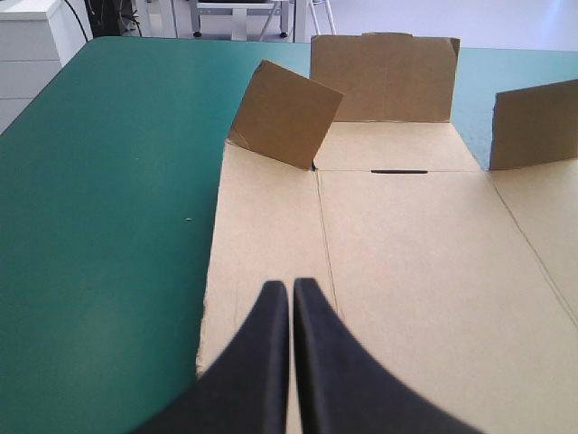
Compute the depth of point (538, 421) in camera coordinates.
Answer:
27.2 centimetres
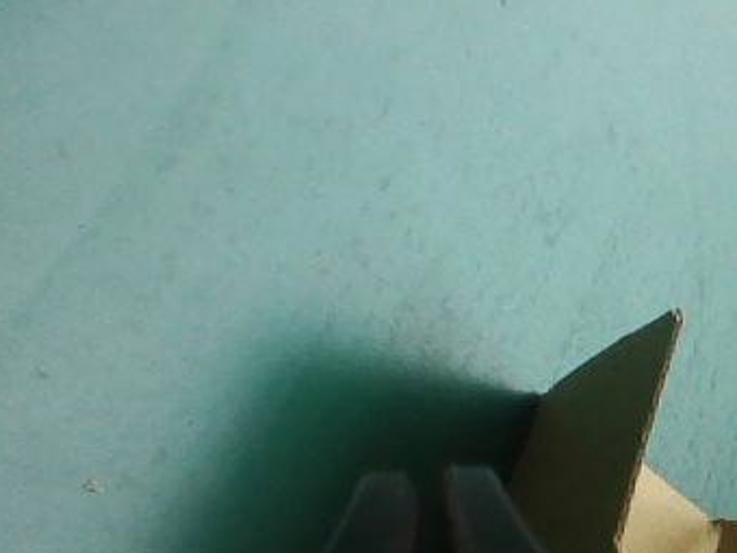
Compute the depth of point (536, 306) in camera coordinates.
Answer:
34.8 centimetres
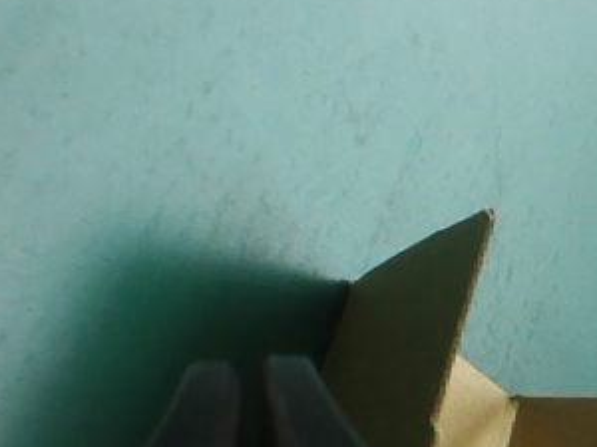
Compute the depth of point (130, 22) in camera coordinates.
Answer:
28.8 centimetres
